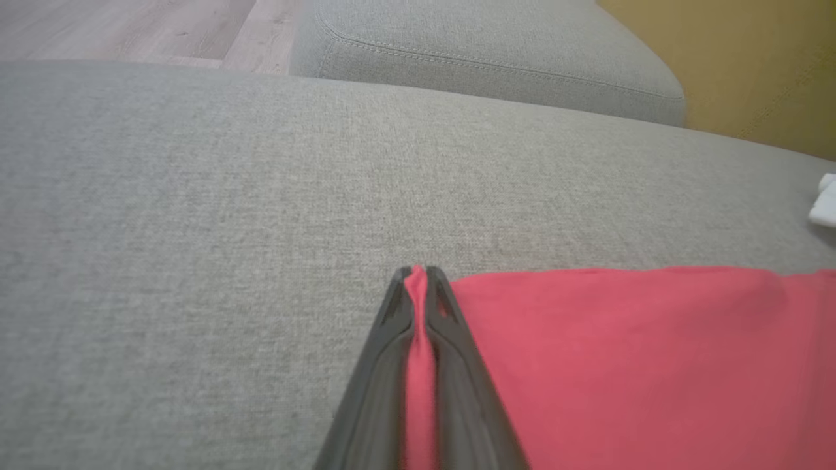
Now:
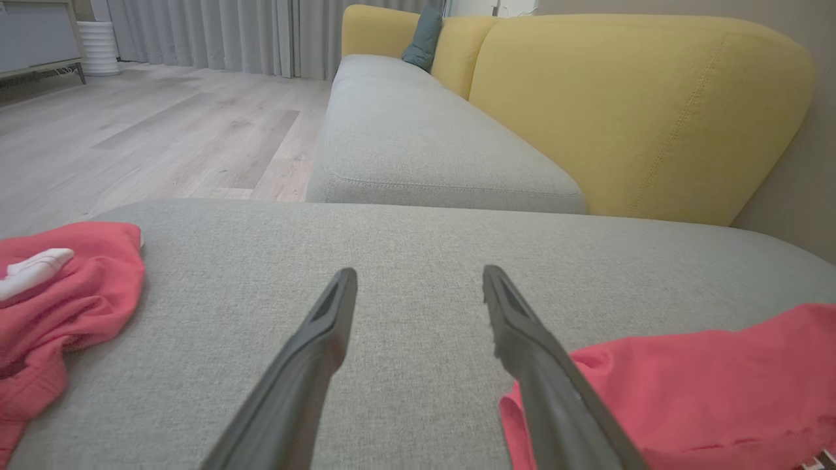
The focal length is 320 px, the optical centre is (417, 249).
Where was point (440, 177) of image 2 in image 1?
[502, 50]
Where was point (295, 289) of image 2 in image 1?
[253, 320]
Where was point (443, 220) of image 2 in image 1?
[548, 129]
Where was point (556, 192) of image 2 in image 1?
[658, 93]
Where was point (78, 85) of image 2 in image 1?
out of view
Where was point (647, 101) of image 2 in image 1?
out of view
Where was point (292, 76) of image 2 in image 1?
out of view
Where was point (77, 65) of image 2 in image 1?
out of view
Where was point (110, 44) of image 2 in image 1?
out of view
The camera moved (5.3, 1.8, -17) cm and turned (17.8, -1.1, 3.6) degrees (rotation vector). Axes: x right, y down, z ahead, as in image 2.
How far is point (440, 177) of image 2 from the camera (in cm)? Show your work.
In image 1: (502, 50)
Lens distortion: small
Without the rotation = (502, 50) rotated by (-17.8, 1.1, -3.6) degrees = (489, 164)
Parallax in x = 489 - 440 = 49 px
Pixels from centre = 489 - 417 = 72 px
Depth = (focal length * move right - pixels from centre * move ahead) / parallax = (320 * 5.3 - 72 * (-17)) / 49 = (1696 - (-1224)) / 49 = 2920 / 49 = 59.6 cm
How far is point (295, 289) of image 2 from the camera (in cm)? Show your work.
In image 1: (253, 320)
Lens distortion: small
Without the rotation = (253, 320) rotated by (-17.8, 1.1, -3.6) degrees = (248, 447)
Parallax in y = 447 - 289 = 158 px
Pixels from centre = 447 - 249 = 198 px
Depth = (focal length * move down - pixels from centre * move ahead) / parallax = (320 * 1.8 - 198 * (-17)) / 158 = (576 - (-3366)) / 158 = 3942 / 158 = 24.9 cm
